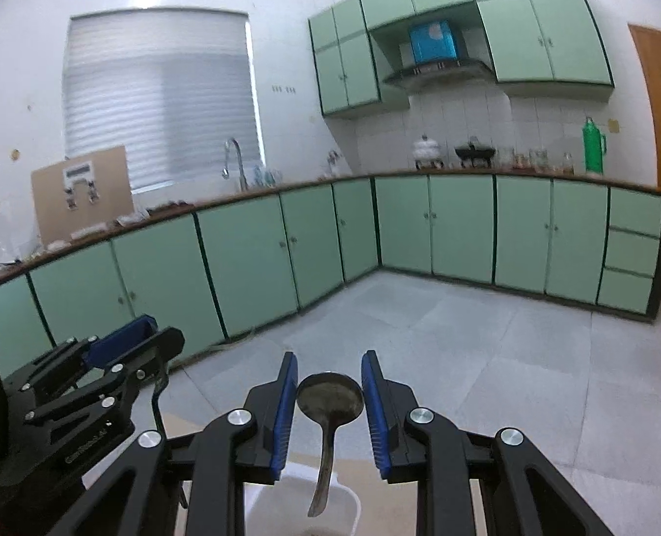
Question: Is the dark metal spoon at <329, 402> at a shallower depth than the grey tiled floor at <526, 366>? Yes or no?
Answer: Yes.

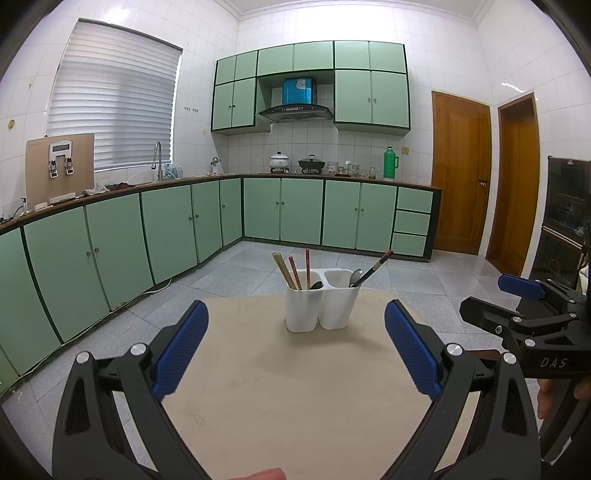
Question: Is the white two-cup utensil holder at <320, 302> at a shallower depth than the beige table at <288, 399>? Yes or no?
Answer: No.

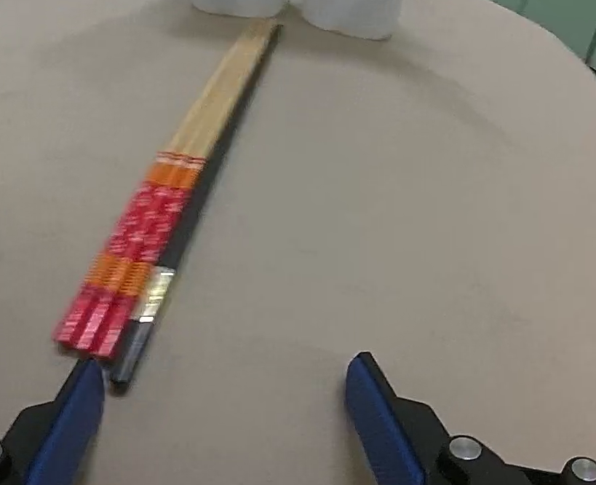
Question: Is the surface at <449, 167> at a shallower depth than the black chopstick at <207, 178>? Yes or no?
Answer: No.

